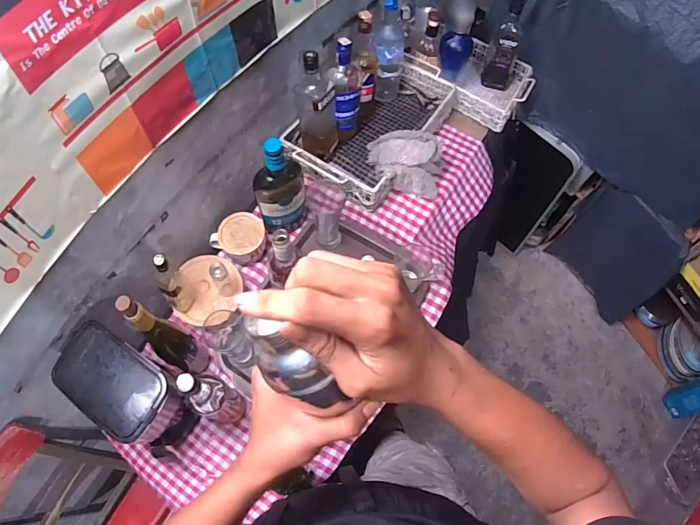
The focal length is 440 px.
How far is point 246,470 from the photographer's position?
351 millimetres

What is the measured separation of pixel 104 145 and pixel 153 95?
104 millimetres

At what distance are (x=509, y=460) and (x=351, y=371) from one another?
0.18 meters

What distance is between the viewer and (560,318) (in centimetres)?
173.1

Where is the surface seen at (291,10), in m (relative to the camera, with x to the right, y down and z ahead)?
(-0.098, -0.472, 0.726)

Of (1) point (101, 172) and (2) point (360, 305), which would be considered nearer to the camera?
(2) point (360, 305)

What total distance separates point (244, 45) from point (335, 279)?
583 mm

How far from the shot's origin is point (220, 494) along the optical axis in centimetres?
35.0

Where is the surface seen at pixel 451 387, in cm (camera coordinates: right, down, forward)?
(7.7, 9.3, 31.7)

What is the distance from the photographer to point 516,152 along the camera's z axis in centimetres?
142.6

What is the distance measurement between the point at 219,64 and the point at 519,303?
1.49m

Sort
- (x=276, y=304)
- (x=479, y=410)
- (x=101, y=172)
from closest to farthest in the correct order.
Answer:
1. (x=276, y=304)
2. (x=479, y=410)
3. (x=101, y=172)

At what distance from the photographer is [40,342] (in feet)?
2.01

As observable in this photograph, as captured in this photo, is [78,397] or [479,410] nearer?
[479,410]

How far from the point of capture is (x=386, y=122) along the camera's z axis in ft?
3.58

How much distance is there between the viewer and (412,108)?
1.12 metres

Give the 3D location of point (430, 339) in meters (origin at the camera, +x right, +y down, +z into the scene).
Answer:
(0.058, 0.055, 0.309)

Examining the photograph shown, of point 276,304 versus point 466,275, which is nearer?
point 276,304

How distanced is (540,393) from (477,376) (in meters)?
1.52

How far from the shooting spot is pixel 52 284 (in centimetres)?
58.8

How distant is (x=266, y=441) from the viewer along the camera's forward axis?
1.155 feet

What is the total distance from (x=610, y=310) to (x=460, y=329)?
28.69 inches

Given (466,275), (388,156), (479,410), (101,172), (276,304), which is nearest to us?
(276,304)
